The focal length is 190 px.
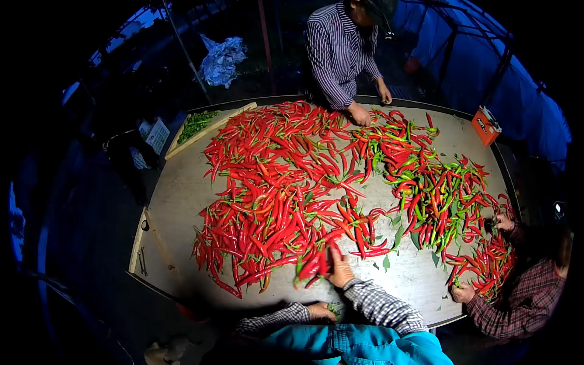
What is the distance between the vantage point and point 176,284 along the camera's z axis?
609mm

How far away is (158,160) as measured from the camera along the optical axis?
181.6cm

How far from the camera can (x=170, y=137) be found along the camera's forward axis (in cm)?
203.0

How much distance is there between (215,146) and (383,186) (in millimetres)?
862

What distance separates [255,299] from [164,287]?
18.08 inches

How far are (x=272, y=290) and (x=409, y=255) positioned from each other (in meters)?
0.518

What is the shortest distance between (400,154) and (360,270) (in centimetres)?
52.6

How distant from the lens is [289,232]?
0.656 meters

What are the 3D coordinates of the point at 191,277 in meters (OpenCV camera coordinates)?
(-0.422, 0.384, 0.619)

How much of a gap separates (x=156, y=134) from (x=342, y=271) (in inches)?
97.23

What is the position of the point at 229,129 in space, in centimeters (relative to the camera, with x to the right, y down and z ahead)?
(-35.0, -30.4, 95.8)

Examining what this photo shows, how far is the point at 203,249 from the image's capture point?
0.675 m

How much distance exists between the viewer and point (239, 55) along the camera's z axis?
10.698ft

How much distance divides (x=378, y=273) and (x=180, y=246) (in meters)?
0.817

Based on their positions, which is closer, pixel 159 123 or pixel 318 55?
pixel 318 55

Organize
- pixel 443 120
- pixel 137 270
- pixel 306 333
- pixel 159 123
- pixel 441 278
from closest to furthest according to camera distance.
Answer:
1. pixel 306 333
2. pixel 441 278
3. pixel 137 270
4. pixel 443 120
5. pixel 159 123

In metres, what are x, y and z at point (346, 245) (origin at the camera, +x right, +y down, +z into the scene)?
(0.190, 0.217, 0.635)

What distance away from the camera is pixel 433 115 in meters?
0.849

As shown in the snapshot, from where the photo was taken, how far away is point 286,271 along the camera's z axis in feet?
2.011

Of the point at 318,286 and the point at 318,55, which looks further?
the point at 318,55

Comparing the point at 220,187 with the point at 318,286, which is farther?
the point at 220,187

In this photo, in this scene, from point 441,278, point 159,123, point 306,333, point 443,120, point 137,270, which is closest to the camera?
point 306,333

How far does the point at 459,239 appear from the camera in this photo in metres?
0.529
